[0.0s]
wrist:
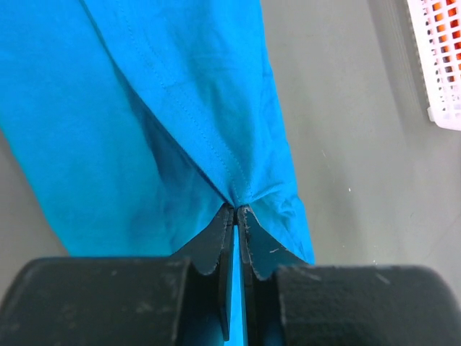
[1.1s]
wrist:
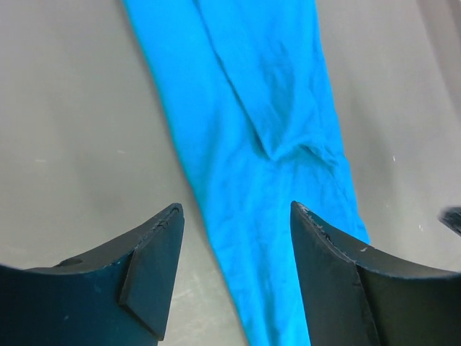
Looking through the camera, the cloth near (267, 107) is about 9.3 in away.
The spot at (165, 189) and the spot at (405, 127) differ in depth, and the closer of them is the spot at (165, 189).
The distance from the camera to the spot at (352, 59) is 11.4 in.
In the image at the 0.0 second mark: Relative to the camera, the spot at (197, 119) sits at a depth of 6.3 in.
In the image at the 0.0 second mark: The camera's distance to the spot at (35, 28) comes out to 4.8 in.
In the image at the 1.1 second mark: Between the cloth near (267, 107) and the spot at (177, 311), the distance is 7.2 in.
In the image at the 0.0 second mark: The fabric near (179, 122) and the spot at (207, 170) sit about 1.2 in from each other.
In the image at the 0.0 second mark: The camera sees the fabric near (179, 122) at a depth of 6.1 in.
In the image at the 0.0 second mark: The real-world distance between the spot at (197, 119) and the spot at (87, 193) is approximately 2.7 in.
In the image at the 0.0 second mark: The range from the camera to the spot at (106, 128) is 5.6 in.
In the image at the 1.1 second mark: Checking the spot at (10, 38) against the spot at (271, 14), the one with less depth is the spot at (10, 38).
